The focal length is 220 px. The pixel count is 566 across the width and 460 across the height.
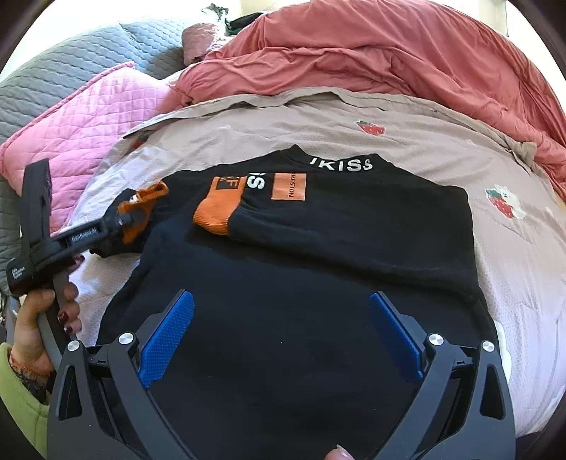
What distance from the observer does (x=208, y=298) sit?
186 mm

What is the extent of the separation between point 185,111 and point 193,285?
18.82 inches

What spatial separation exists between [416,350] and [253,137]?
1.317 ft

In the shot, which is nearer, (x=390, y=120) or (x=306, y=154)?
(x=306, y=154)

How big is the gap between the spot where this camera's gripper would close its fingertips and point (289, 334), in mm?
55

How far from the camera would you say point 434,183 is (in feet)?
0.825

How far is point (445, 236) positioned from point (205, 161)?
384 millimetres

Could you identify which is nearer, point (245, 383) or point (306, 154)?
point (245, 383)

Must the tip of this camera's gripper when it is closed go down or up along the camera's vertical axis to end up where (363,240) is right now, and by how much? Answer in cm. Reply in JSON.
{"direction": "up", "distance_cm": 2.9}

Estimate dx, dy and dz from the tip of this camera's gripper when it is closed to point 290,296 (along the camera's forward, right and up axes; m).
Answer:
(0.055, 0.007, -0.019)

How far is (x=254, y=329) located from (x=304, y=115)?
429 mm

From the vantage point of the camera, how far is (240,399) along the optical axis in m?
0.128

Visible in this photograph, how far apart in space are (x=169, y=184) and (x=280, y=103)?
1.133 feet

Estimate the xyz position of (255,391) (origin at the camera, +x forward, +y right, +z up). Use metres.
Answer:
(0.132, -0.019, -0.119)

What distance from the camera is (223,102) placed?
0.469 m

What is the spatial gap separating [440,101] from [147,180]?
731 millimetres

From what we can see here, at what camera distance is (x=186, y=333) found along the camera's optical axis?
163 mm

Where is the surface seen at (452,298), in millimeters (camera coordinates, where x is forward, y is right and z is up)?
(158, 171, -64)

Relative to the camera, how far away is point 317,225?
22.0 cm

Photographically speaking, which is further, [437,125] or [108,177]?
[108,177]

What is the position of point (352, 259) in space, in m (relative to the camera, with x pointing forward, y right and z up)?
(0.196, 0.068, -0.025)

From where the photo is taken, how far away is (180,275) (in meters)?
0.205

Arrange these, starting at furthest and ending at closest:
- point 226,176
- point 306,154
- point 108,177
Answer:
point 108,177, point 306,154, point 226,176

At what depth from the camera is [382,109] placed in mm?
416

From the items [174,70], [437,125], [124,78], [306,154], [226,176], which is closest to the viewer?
[226,176]

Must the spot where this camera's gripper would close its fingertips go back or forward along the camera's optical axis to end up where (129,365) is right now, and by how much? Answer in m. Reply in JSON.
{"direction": "back", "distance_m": 0.080}

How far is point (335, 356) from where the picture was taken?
5.71 inches
